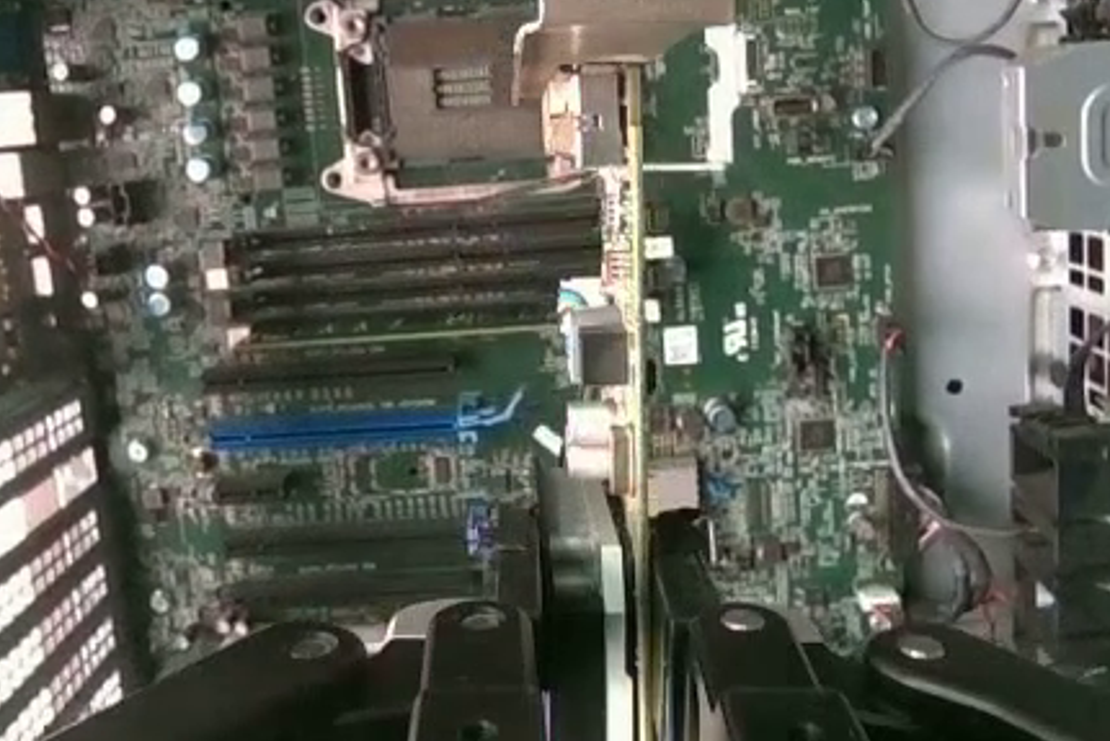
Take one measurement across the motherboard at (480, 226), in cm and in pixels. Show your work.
True span ≈ 28.5 cm
Opposite edges: (66, 242), (888, 211)
Span in the image = sqrt((888 - 66)^2 + (242 - 211)^2) = 823 px
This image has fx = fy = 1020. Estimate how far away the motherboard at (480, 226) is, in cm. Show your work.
Distance from the camera = focal length * true span / span in the image = 1020 * 28.5 / 823 = 35.3 cm
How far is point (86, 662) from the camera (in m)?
0.35
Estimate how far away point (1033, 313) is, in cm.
36.8
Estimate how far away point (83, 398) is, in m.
0.36
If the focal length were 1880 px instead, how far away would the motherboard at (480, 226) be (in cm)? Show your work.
Distance from the camera = focal length * true span / span in the image = 1880 * 28.5 / 823 = 65.1 cm
